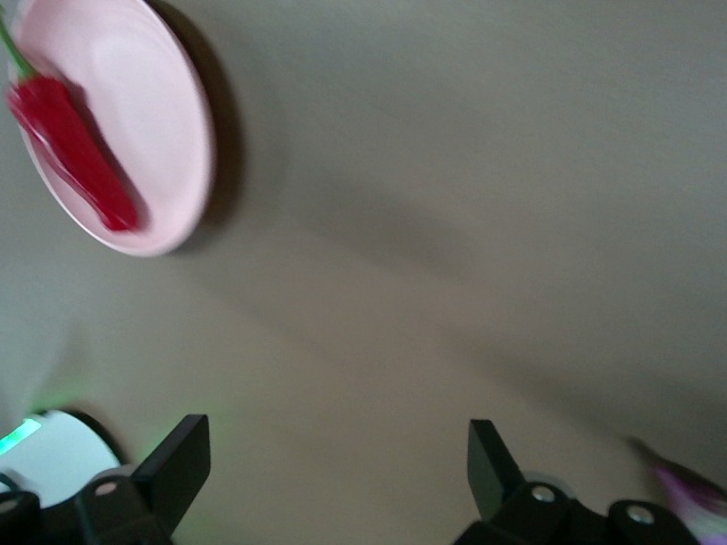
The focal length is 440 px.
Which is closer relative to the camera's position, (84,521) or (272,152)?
(84,521)

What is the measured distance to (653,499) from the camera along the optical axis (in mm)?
281

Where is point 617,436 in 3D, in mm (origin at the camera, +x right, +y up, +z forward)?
(158, -101, 276)

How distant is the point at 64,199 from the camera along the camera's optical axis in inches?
14.75

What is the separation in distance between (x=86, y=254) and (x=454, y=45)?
15.37 inches

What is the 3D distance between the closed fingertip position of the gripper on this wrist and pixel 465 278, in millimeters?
150

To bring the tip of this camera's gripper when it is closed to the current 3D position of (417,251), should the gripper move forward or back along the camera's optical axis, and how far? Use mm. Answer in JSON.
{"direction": "forward", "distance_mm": 123}

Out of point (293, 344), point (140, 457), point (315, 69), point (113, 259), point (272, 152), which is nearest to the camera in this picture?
point (315, 69)

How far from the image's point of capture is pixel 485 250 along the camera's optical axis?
0.269 meters

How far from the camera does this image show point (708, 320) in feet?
0.764

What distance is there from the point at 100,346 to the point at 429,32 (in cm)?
45.6

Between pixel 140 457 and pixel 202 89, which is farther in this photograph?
pixel 140 457

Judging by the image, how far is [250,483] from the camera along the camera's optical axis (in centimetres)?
45.2

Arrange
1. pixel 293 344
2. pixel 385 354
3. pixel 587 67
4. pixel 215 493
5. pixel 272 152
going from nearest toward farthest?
pixel 587 67 < pixel 272 152 < pixel 385 354 < pixel 293 344 < pixel 215 493

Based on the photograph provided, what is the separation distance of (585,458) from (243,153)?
12.34 inches

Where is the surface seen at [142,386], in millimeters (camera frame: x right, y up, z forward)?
(-242, -118, 471)

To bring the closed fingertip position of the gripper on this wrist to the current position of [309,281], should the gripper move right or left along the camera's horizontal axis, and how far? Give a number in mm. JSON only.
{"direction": "left", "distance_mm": 33}

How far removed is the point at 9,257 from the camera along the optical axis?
48.8 centimetres

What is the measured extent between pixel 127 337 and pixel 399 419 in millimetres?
297

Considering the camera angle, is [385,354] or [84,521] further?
[385,354]

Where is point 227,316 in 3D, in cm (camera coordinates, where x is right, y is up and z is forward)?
(-12.0, -3.3, 37.9)

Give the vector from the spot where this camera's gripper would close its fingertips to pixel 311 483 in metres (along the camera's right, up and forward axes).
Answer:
(-0.042, -0.132, 0.248)

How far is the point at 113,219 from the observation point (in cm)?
35.4

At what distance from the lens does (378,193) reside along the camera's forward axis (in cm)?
28.4

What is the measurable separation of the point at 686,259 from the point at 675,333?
1.69 inches

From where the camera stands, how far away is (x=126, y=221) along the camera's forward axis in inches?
14.08

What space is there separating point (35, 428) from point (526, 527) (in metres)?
0.653
